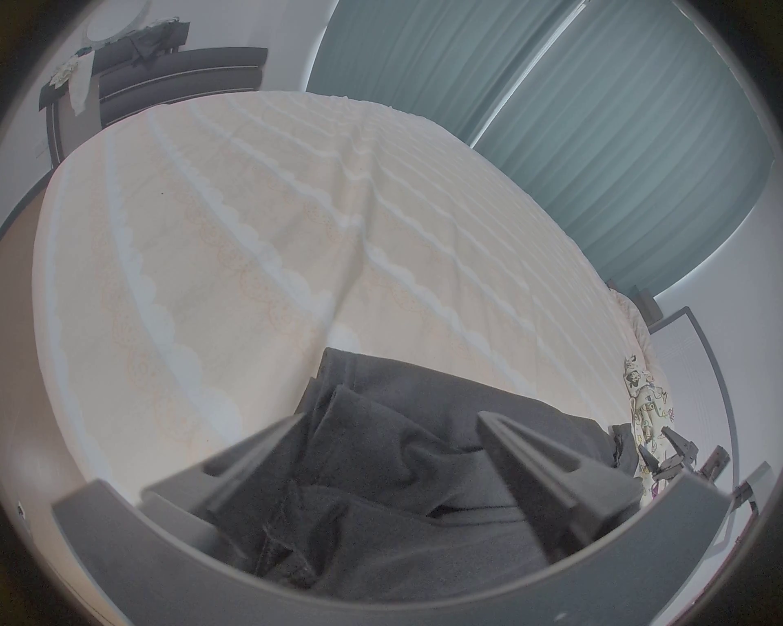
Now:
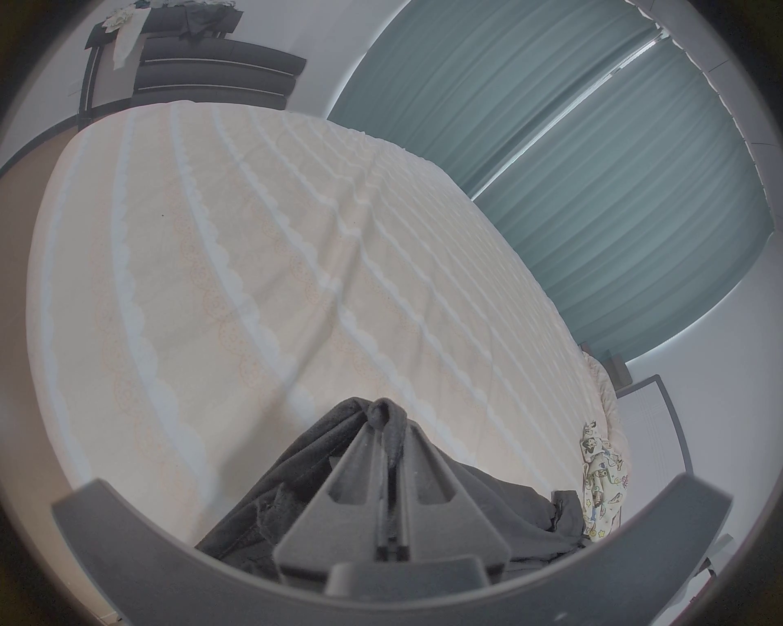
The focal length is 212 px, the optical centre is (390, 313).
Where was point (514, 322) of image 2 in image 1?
[542, 256]
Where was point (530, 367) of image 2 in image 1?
[566, 299]
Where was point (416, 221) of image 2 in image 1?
[422, 165]
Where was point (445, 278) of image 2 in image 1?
[465, 214]
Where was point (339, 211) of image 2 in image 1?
[343, 162]
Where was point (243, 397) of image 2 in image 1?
[277, 345]
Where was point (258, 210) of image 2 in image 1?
[260, 171]
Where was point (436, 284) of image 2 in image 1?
[458, 219]
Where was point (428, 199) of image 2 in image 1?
[428, 147]
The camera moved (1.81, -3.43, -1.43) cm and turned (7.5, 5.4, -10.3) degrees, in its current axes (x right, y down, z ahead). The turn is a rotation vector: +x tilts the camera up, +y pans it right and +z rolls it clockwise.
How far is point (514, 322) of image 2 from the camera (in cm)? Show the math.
In image 1: (542, 256)
Lens distortion: too large to triangulate
Depth ~ 45.5 cm
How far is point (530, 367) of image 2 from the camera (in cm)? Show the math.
In image 1: (566, 299)
Lens distortion: too large to triangulate
Depth ~ 39.0 cm
